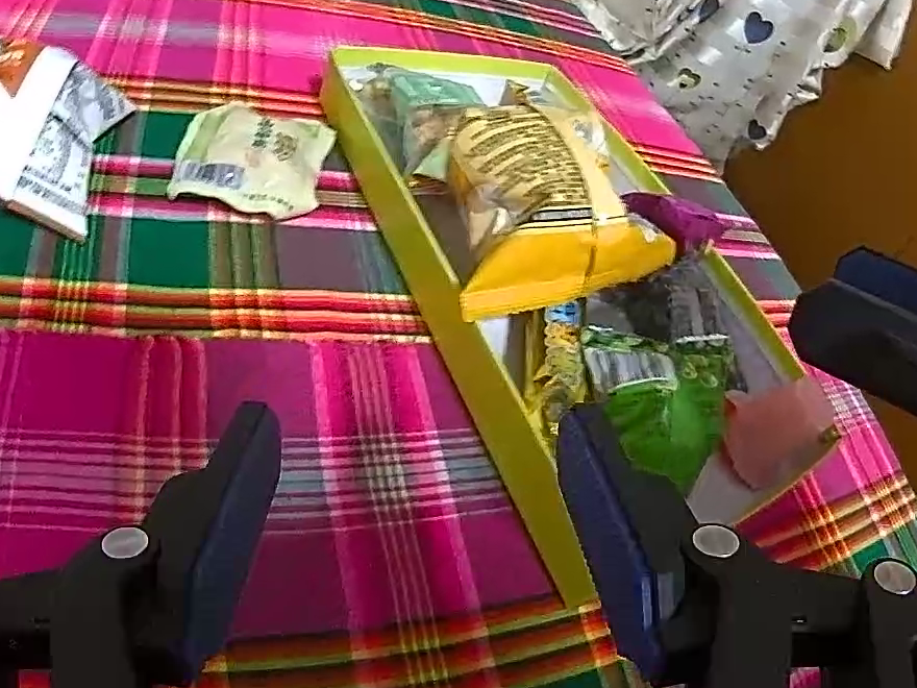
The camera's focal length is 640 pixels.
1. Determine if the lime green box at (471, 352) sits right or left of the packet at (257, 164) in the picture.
right
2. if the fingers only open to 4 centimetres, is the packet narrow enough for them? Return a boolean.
false
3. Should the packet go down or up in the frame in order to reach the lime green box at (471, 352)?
down
